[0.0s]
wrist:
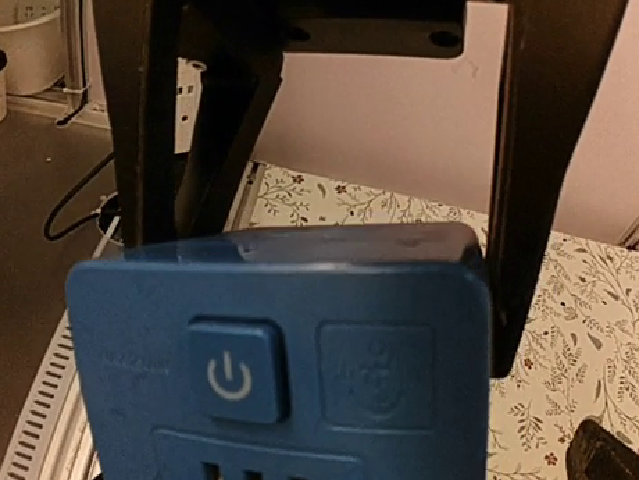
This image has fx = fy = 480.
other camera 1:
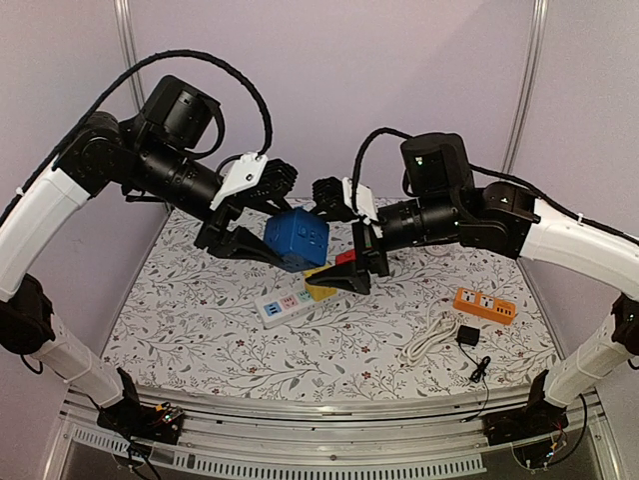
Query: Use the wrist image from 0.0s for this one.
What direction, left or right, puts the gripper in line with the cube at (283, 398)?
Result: Left.
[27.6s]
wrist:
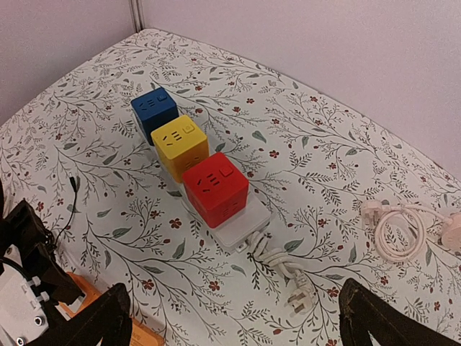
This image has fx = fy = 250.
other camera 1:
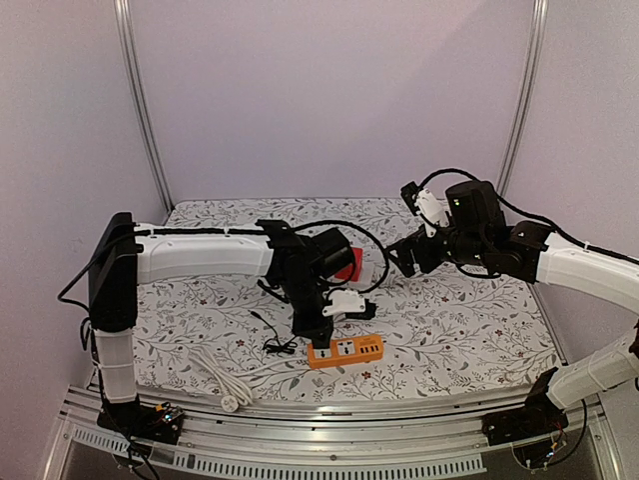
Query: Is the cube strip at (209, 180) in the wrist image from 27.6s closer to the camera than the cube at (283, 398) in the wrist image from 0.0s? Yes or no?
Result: No.
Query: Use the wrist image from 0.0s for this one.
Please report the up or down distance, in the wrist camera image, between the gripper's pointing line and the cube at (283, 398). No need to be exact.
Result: 2 inches up.
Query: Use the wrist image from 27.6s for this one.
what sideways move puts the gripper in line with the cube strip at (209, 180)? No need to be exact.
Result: 1 inch left.
